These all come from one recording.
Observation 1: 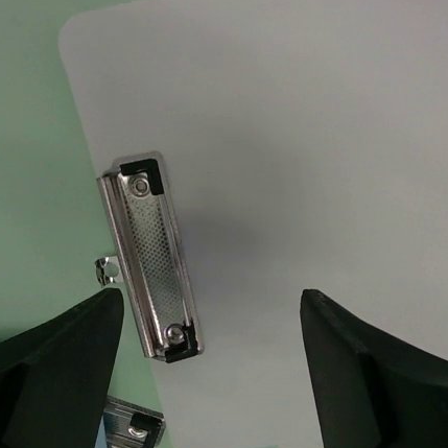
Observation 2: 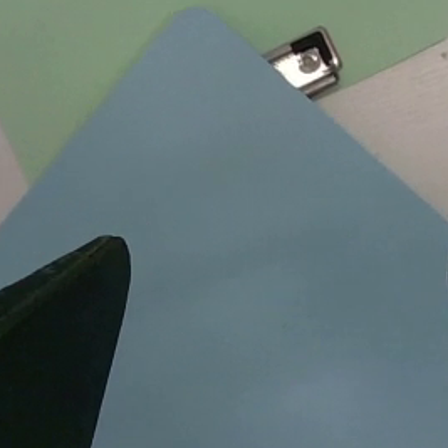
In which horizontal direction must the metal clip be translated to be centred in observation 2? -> Left
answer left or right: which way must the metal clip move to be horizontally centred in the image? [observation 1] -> Right
